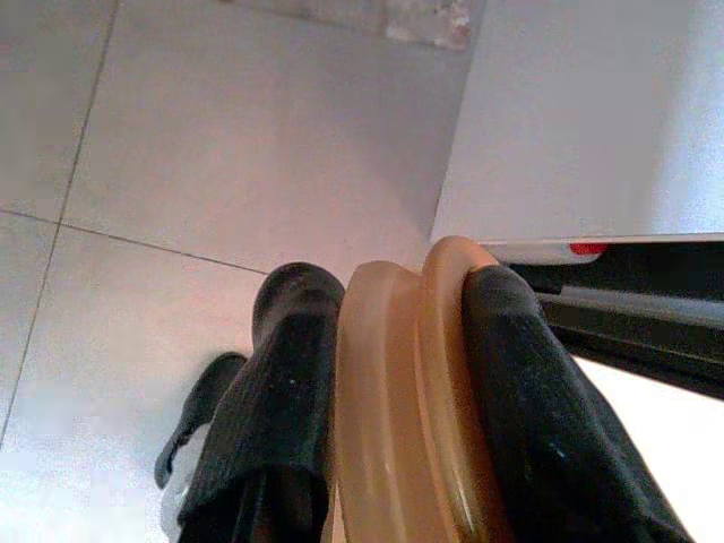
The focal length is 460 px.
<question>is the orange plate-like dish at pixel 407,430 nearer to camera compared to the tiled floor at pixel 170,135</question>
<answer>Yes</answer>
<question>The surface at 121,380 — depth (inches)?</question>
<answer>23.2</answer>
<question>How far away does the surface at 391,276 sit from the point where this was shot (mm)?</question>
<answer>94</answer>
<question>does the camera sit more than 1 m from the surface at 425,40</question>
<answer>No</answer>
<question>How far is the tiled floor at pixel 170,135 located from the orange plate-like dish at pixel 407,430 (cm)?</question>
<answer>62.5</answer>
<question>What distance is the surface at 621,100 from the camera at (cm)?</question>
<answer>38.1</answer>
